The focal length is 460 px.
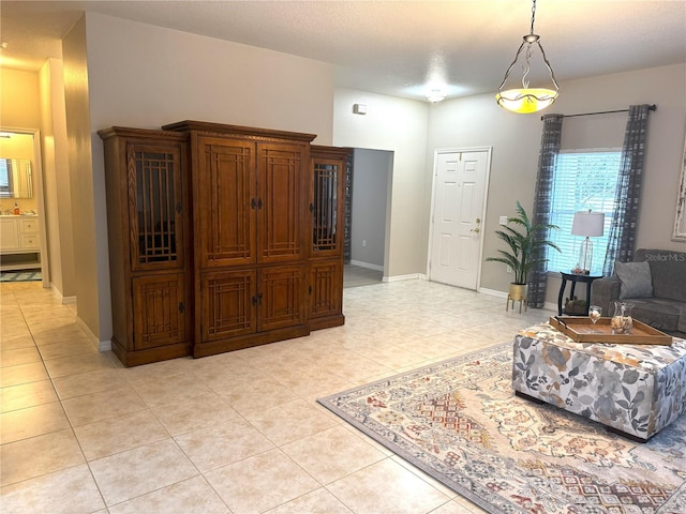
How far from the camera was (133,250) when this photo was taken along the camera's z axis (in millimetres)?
3668

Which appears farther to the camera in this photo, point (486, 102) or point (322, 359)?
point (486, 102)

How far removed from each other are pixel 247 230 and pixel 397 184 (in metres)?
3.74

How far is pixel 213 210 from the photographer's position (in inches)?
154

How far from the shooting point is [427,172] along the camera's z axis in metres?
7.56

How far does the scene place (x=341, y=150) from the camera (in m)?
4.79

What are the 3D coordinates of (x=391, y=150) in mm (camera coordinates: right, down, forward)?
(753, -1648, 7156)

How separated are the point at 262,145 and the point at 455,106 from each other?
4033 millimetres

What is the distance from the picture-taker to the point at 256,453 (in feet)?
8.50

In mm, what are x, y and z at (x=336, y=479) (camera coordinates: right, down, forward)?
(-36, 1144, 2383)

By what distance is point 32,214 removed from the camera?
25.7ft

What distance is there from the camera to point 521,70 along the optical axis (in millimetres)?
5176

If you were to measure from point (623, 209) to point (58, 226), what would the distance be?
660 cm

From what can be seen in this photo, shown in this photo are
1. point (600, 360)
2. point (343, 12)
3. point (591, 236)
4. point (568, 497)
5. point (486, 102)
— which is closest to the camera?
point (568, 497)

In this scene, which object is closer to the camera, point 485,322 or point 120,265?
point 120,265

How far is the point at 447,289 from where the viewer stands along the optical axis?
7078 mm

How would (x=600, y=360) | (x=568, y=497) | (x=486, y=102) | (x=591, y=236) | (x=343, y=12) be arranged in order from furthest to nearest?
(x=486, y=102) > (x=591, y=236) > (x=343, y=12) > (x=600, y=360) > (x=568, y=497)

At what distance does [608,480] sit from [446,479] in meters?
0.85

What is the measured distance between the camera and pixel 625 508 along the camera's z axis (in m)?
2.20

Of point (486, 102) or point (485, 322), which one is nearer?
point (485, 322)

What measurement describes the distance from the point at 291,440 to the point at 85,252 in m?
2.94

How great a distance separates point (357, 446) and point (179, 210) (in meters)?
2.37

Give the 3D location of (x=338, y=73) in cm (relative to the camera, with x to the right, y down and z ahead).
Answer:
(-6, -222, 560)
